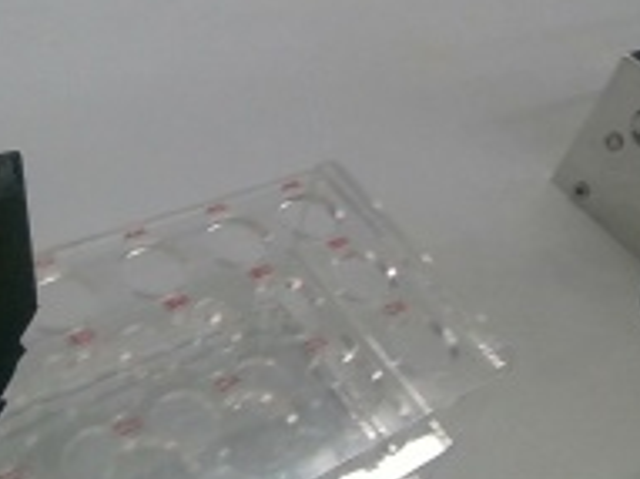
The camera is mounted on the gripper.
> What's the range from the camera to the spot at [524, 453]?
I'd estimate 25.3cm.
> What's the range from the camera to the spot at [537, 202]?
I'd estimate 34.6cm.
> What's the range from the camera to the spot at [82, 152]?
I'd estimate 30.1cm.
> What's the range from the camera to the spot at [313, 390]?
I'd estimate 17.0cm.
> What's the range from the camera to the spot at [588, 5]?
I'd estimate 51.4cm.
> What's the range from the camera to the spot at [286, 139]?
I'd estimate 33.8cm.
